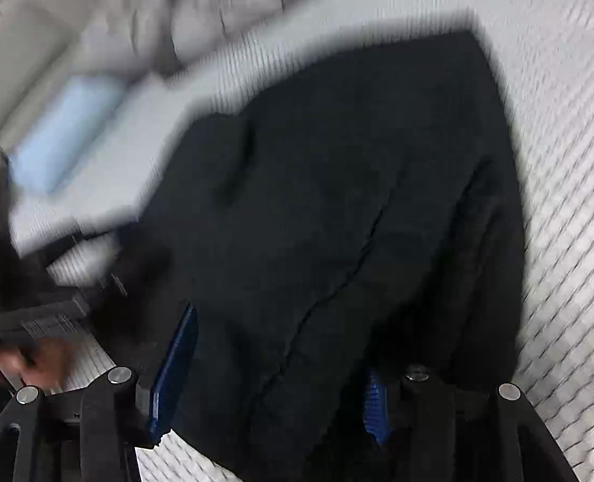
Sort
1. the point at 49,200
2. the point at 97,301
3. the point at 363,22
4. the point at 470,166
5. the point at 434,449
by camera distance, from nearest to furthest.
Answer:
the point at 434,449 < the point at 470,166 < the point at 97,301 < the point at 363,22 < the point at 49,200

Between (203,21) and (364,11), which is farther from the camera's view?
(203,21)

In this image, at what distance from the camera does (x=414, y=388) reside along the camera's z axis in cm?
7.3

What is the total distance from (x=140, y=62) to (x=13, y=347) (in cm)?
68.6

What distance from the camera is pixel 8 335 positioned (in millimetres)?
156

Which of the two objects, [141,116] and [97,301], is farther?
[141,116]

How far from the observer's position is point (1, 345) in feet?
0.52

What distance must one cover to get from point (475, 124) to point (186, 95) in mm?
440

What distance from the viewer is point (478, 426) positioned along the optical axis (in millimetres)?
64

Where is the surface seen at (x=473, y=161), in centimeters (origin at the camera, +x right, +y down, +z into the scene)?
(8.5, -3.6, 13.8)

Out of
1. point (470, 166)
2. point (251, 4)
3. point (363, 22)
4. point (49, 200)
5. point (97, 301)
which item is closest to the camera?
point (470, 166)

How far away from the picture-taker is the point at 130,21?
58.4 cm

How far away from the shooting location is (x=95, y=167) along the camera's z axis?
0.52 metres

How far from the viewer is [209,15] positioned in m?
0.48

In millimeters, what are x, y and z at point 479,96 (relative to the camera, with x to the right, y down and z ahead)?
(108, -80, 155)

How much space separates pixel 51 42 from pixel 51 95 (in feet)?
0.76

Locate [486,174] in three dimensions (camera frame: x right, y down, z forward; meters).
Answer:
(0.091, -0.030, 0.135)

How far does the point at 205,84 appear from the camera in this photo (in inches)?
17.13

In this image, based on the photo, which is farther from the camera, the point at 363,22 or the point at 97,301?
the point at 363,22

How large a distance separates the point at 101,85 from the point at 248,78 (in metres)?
0.55

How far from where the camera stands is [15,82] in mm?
736

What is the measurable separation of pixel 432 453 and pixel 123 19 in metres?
0.91

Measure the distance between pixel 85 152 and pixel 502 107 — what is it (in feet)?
2.62
